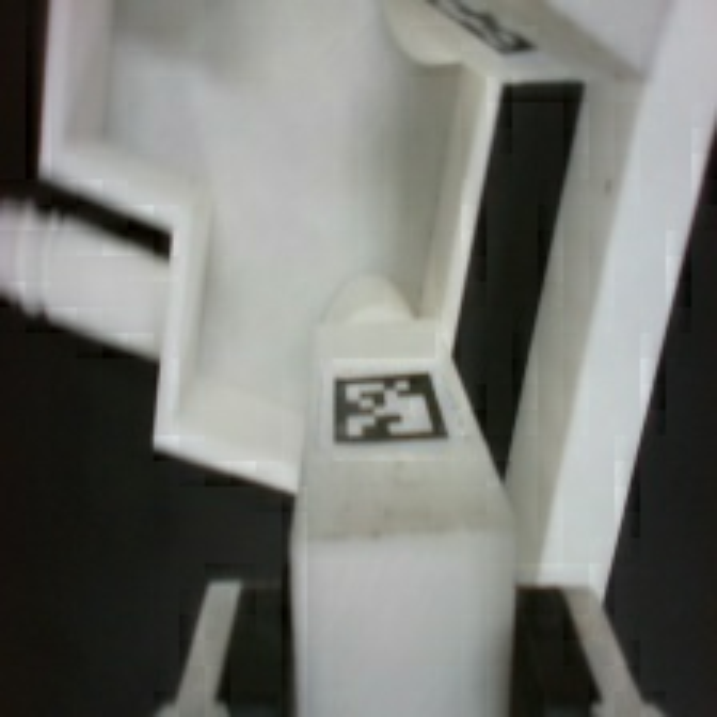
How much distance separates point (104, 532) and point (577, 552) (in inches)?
5.55

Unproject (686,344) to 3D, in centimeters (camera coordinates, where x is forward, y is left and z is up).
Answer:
(16.4, -10.4, 0.2)

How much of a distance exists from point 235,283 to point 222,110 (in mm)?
27

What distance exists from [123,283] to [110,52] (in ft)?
0.118

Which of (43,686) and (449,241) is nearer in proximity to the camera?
(449,241)

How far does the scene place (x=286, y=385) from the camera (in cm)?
15.4

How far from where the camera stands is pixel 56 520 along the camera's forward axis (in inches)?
6.16

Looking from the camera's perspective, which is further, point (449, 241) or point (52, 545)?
point (52, 545)

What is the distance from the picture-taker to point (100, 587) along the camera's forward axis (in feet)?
0.528

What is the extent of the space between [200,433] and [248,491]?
35 mm

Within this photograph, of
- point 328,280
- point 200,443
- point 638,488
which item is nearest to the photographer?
point 200,443

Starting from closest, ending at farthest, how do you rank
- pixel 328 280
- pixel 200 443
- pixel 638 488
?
pixel 200 443 < pixel 328 280 < pixel 638 488

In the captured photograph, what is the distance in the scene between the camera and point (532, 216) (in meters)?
0.153

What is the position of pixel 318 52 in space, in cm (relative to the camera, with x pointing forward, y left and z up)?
(14.0, 1.2, 4.7)

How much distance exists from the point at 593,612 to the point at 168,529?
128 millimetres

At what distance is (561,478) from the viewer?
13.6 cm

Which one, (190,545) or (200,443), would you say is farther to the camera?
(190,545)

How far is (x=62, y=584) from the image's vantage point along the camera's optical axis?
160mm

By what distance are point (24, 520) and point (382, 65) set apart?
0.437 ft

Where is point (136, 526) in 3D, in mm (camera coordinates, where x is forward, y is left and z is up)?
(159, 71, -31)

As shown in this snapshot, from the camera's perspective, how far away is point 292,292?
150mm

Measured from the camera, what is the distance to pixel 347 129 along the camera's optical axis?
0.143 meters

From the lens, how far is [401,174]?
146mm
